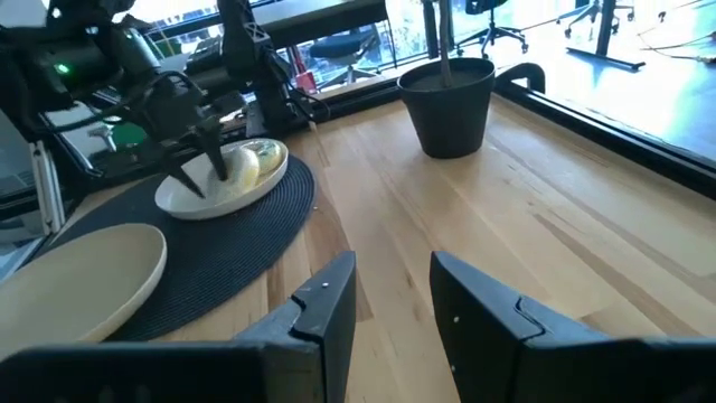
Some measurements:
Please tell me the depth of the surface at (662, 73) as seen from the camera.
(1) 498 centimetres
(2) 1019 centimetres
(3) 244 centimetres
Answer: (3)
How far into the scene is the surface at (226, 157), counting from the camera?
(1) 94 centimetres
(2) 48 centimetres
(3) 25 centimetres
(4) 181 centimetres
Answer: (2)
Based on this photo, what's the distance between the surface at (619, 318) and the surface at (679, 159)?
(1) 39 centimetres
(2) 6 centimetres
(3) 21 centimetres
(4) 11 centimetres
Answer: (3)
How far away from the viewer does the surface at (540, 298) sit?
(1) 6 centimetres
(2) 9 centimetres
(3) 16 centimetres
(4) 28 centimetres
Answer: (4)
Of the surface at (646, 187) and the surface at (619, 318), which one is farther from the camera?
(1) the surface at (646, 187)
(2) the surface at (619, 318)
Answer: (1)
